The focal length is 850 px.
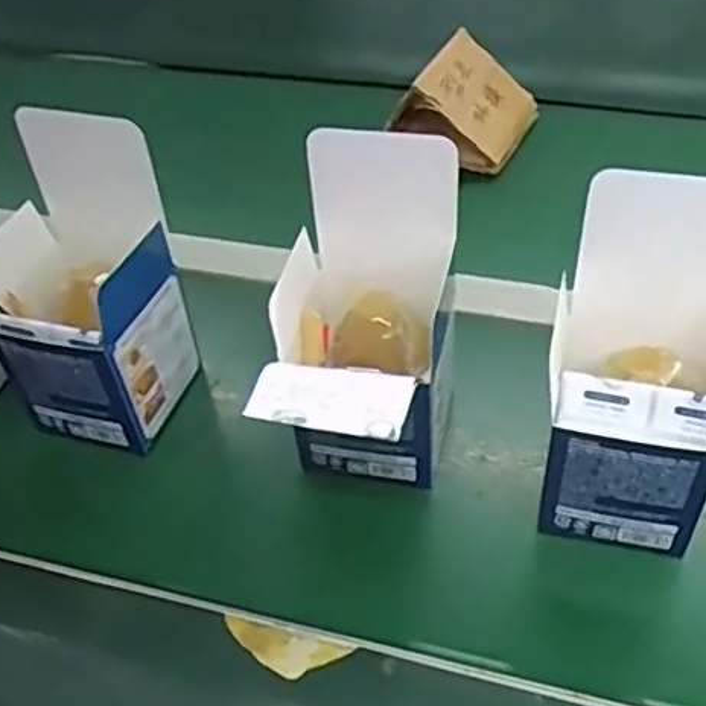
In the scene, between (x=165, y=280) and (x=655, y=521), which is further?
(x=165, y=280)

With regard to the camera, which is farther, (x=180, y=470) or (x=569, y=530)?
(x=180, y=470)

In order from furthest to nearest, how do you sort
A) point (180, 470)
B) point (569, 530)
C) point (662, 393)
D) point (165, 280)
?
1. point (180, 470)
2. point (165, 280)
3. point (569, 530)
4. point (662, 393)

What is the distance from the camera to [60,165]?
50.1 cm

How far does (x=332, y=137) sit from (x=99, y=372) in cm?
18.1

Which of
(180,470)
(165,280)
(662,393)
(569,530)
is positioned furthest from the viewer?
(180,470)

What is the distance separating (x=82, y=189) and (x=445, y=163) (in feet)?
0.72

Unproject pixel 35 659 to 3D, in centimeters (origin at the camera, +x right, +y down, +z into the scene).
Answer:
(-17.1, 16.6, 46.3)

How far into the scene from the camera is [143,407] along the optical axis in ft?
1.69

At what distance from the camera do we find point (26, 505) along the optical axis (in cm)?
60.8

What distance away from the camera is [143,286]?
1.628 feet

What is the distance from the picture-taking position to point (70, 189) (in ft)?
1.67

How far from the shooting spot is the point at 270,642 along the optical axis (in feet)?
1.43

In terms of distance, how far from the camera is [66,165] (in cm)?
50.0

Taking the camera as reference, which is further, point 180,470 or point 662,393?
point 180,470

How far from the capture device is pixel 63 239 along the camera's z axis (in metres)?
0.52

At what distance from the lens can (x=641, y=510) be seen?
0.44m

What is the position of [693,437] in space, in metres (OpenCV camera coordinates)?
(0.168, 0.042, 0.415)

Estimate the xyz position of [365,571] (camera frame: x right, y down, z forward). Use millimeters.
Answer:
(9, 157, 611)

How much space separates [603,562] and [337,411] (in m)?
0.19

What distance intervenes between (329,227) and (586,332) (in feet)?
0.51

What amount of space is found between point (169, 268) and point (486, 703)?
300mm

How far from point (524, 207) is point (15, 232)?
0.44m
